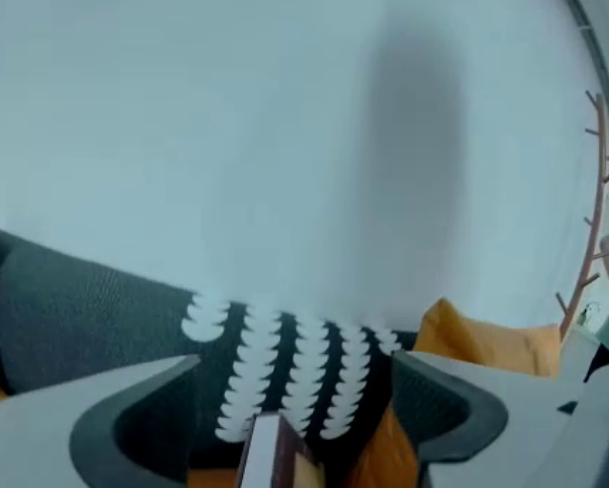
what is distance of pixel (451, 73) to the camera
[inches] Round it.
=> About 11in.
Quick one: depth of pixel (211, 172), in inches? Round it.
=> About 9in.
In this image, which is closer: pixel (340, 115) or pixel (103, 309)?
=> Pixel (103, 309).
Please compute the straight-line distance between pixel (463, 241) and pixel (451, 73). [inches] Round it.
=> About 12in.
